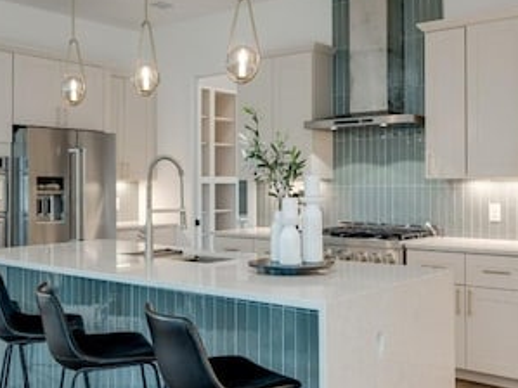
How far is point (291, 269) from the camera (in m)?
2.67
